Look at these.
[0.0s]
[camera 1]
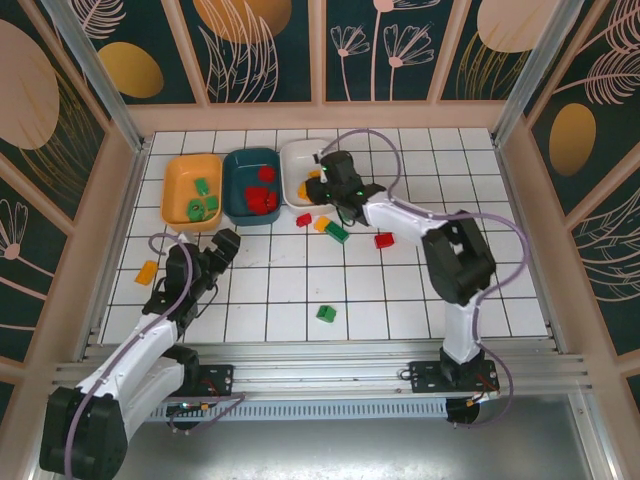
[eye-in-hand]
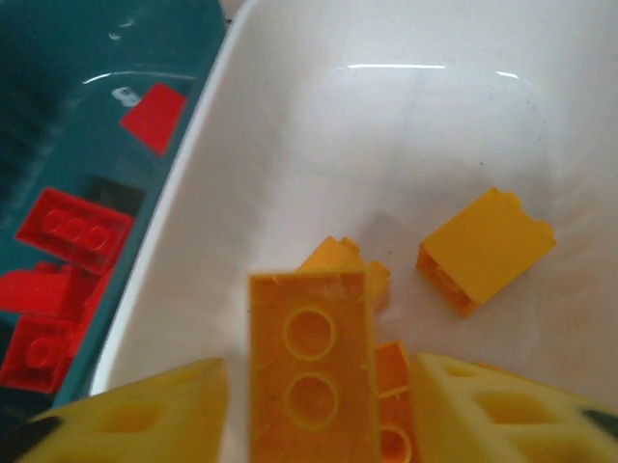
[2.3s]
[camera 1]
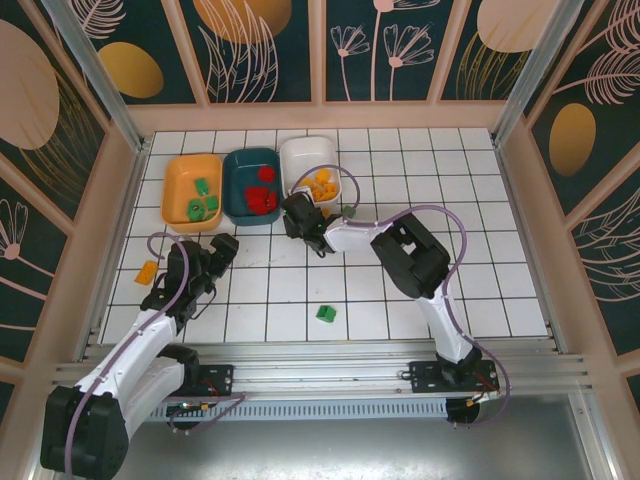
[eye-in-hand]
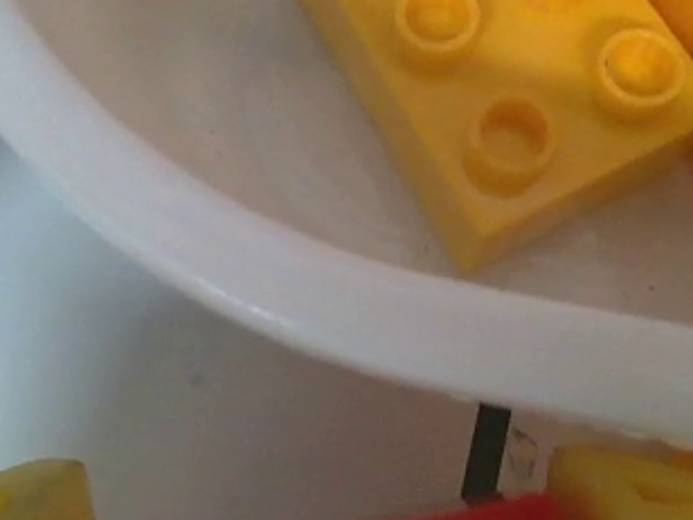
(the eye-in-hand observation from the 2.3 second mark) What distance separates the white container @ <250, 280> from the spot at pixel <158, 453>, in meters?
Around 0.063 m, point to point.
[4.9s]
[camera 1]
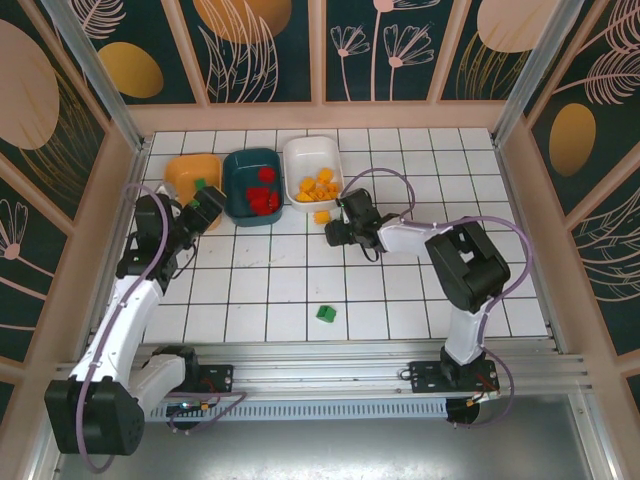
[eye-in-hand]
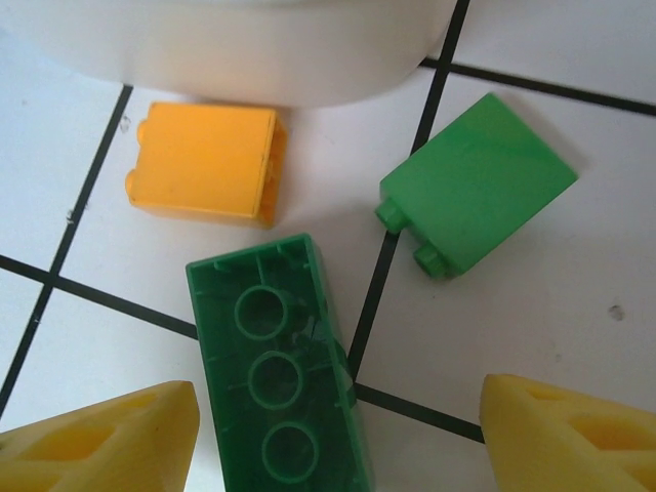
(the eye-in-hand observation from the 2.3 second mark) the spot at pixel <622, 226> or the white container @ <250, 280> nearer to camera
The closer one is the white container @ <250, 280>.
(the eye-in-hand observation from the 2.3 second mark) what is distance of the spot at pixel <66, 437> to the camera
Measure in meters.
I'd say 0.111 m.
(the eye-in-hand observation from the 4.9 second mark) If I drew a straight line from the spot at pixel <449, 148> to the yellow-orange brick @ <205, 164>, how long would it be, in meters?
Approximately 0.066 m.
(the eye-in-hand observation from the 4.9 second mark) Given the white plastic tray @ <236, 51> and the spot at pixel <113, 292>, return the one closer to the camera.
Should be the white plastic tray @ <236, 51>.
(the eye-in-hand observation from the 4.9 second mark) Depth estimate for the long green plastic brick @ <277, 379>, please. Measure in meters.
Estimated at 0.102 m.
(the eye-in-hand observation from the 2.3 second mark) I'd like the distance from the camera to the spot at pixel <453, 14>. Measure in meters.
Estimated at 0.103 m.
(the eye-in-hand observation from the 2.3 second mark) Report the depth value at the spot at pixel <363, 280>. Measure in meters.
0.052 m from the camera.
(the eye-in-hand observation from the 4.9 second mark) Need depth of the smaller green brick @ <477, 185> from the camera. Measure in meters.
0.101 m, roughly.
